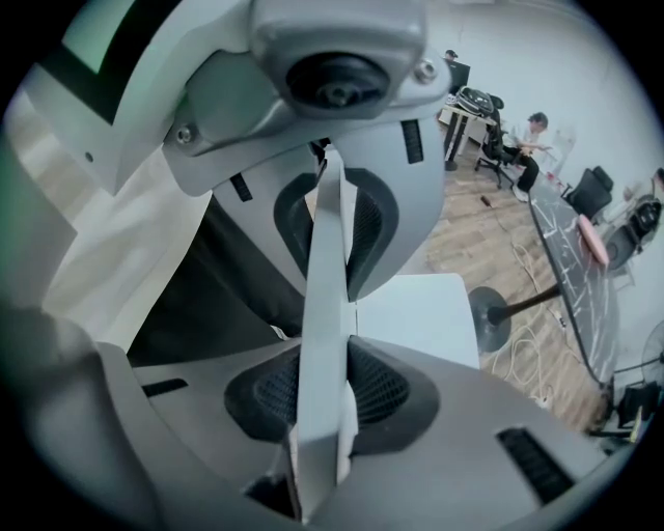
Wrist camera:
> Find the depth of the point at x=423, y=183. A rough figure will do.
Depth: 0.06 m.
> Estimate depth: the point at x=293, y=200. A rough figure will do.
The point at x=293, y=200 sits about 0.07 m away.
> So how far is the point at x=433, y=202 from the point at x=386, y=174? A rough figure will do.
roughly 0.03 m
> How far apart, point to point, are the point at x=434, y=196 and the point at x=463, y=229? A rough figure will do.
Roughly 1.44 m in a straight line.
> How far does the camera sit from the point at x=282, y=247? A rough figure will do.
0.09 m, roughly.
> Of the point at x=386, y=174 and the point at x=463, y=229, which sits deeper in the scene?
It's the point at x=463, y=229.
